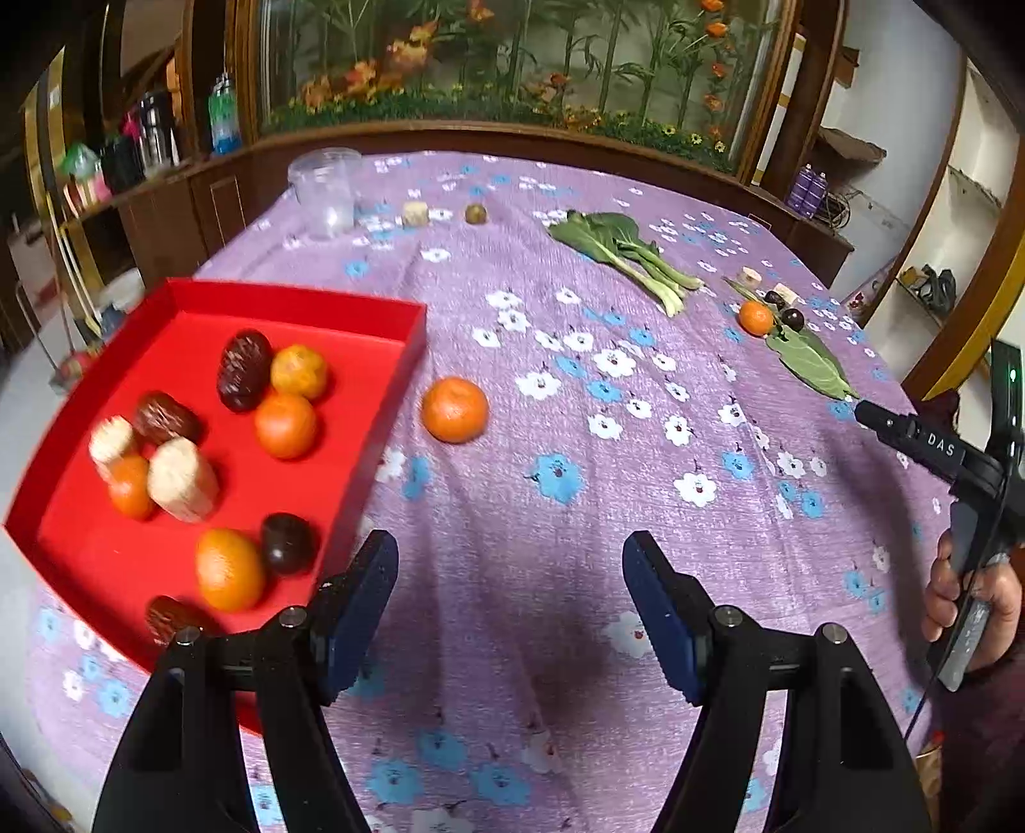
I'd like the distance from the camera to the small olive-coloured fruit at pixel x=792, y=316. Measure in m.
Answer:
0.337
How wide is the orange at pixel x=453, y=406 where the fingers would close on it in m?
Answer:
0.034
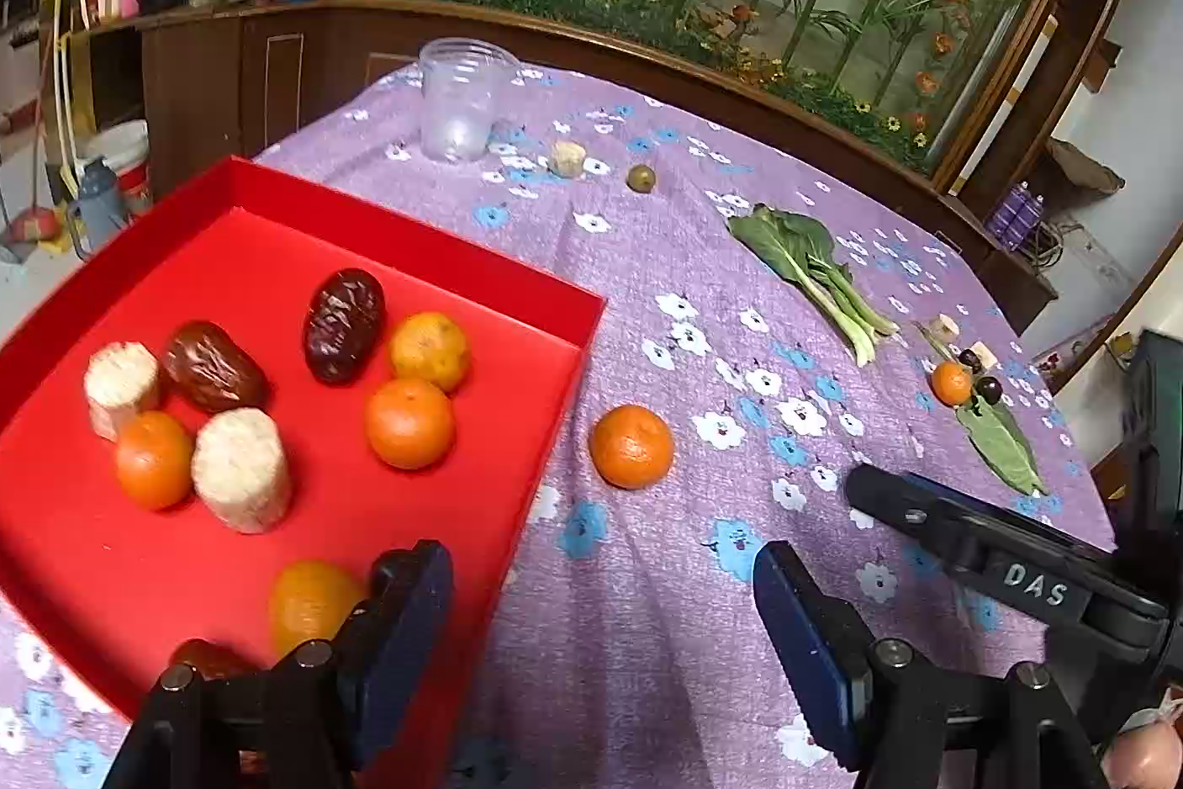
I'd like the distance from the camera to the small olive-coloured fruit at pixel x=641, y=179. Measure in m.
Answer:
0.397
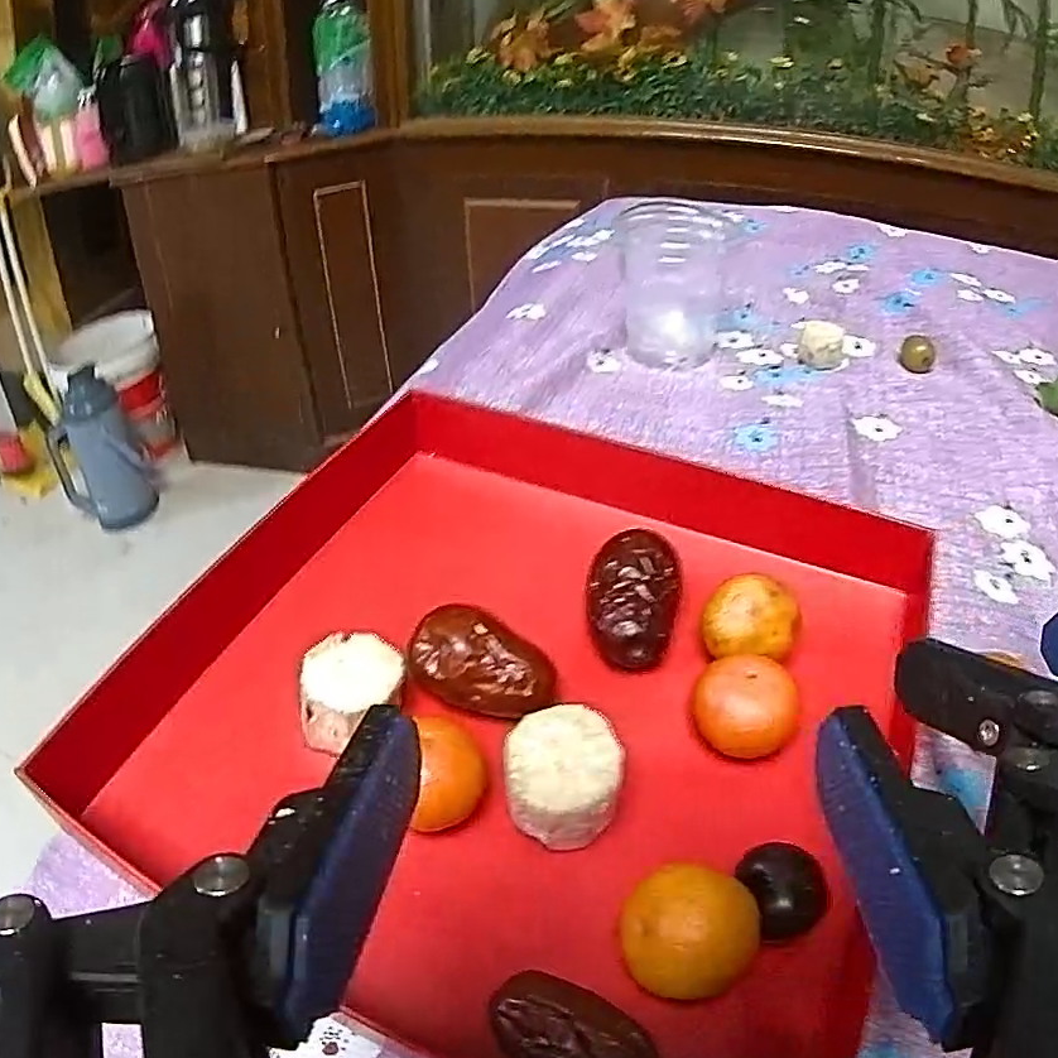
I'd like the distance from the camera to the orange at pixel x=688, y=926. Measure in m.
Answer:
0.164
